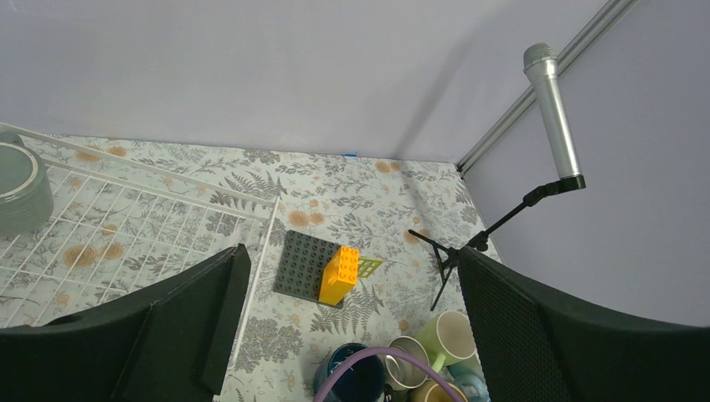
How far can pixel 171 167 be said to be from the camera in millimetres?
682

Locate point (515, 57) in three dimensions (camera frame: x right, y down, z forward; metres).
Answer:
(0.345, -0.321, 0.778)

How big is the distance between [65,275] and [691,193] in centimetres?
102.4

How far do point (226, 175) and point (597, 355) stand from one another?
731 mm

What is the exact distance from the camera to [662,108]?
66.1 centimetres

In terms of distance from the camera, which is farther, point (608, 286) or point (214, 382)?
point (608, 286)

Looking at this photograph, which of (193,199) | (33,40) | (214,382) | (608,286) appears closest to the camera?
(214,382)

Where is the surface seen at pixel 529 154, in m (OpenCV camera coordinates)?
(0.434, -0.126, 0.900)

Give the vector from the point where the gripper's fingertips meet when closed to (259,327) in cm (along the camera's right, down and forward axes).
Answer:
(-15.6, 17.9, 43.2)

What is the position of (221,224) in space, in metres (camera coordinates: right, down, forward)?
(-0.248, 0.035, 0.658)

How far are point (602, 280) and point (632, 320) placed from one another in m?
0.837

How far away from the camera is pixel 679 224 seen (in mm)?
643

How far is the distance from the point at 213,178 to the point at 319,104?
25.8 centimetres

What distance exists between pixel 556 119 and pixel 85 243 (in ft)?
2.438

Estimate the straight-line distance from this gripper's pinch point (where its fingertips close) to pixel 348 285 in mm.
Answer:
444

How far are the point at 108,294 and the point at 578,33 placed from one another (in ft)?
3.307

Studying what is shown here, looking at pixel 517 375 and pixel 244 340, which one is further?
pixel 244 340

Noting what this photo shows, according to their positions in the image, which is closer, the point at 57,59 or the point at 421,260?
the point at 57,59

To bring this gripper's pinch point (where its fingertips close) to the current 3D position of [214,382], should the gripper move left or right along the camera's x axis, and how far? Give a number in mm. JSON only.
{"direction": "left", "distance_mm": 43}

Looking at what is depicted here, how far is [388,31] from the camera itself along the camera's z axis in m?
0.639

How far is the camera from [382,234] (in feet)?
2.610

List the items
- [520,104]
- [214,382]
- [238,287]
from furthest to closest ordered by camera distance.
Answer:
[520,104] → [238,287] → [214,382]

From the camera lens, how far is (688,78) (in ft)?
2.062

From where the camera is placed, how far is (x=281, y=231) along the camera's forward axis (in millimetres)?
699

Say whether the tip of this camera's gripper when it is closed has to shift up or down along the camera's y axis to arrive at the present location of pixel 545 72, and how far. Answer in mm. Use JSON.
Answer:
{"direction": "up", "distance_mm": 222}

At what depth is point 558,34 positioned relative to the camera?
75.6cm

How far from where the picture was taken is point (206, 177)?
27.60 inches
